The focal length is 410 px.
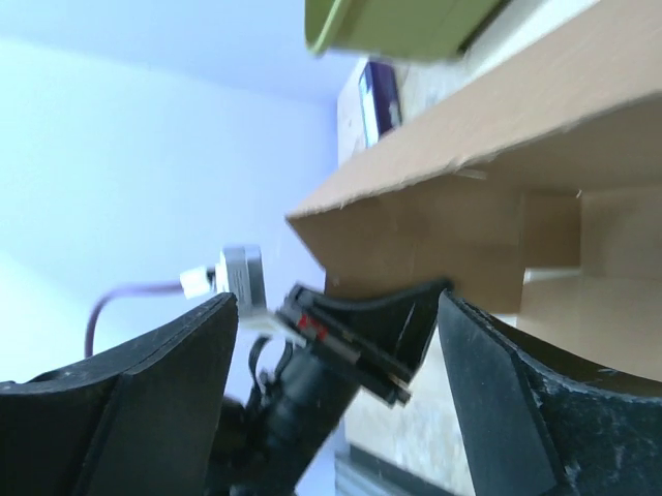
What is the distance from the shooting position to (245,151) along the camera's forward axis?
2.709 feet

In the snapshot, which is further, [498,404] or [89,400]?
[498,404]

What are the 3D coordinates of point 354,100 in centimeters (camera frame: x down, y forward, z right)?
(-29.9, 78.9, 2.9)

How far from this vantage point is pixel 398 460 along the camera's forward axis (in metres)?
0.54

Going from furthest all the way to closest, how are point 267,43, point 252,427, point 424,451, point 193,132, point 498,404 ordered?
point 193,132
point 267,43
point 424,451
point 252,427
point 498,404

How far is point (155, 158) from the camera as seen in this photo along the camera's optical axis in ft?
2.50

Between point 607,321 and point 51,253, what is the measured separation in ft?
2.52

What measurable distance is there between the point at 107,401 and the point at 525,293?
34.1 centimetres

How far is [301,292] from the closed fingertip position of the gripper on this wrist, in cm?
13.9

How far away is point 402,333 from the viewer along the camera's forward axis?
294mm

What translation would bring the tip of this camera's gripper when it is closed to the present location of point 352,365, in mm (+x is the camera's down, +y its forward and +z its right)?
(54, 115, 10)

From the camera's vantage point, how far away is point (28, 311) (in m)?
0.64

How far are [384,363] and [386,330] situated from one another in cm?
2.5

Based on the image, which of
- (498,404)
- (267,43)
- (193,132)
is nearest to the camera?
(498,404)

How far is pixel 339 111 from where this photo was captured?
2.876 feet

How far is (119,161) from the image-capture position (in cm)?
73.8

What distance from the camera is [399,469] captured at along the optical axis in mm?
537

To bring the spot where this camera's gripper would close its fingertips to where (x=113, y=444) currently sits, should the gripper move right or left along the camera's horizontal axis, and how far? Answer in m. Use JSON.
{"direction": "left", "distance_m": 0.037}

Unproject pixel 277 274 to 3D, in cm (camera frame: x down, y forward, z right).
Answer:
(3.8, 78.5, -11.8)

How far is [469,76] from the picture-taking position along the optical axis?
0.44m

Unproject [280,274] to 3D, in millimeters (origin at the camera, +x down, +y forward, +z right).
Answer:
(39, 786, -112)

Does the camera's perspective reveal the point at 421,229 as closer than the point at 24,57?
Yes

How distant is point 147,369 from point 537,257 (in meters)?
0.28

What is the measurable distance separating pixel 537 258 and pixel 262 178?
63.0 cm

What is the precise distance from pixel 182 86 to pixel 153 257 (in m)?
0.36

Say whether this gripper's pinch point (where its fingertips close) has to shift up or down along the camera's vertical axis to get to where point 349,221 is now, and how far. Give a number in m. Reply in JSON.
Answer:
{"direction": "up", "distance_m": 0.038}
